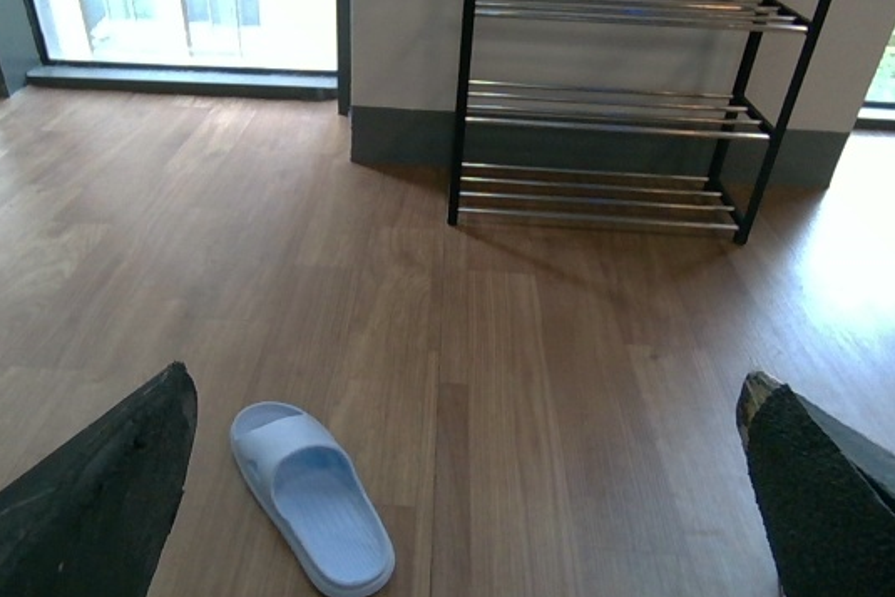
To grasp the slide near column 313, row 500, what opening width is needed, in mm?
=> 90 mm or so.
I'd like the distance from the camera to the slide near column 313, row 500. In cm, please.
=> Somewhere near 63.8 cm.
